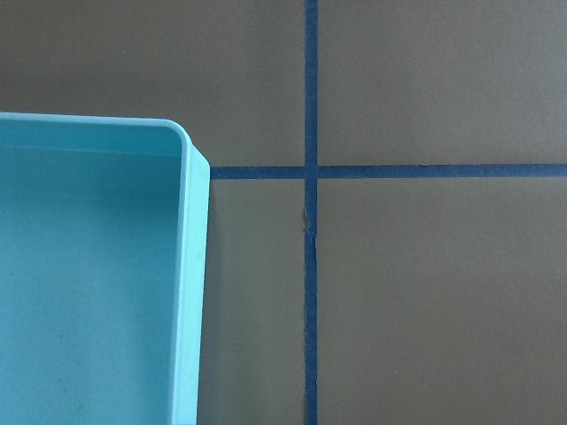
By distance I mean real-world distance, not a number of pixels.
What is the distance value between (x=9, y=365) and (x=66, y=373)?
0.05 m

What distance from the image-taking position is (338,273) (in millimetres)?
337

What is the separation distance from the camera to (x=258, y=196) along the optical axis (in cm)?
33.7

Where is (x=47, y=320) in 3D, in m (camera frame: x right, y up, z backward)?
(-0.197, -0.090, -0.339)

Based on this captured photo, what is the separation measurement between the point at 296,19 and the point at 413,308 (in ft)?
0.84

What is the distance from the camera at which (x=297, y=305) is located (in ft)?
1.11

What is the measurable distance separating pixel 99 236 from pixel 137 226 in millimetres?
33

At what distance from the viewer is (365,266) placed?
336mm

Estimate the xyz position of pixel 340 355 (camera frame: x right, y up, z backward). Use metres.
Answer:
(0.046, -0.119, -0.337)

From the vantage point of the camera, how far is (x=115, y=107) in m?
0.34

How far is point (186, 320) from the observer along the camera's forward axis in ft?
0.91

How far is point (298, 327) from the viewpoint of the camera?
1.108 feet

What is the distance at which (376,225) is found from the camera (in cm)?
33.5

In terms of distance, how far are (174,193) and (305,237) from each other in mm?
113

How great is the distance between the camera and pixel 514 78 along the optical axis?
0.33m

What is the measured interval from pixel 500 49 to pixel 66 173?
36.9 cm

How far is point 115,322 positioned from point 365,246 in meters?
0.21

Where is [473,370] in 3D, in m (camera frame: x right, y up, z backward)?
(0.155, -0.131, -0.335)
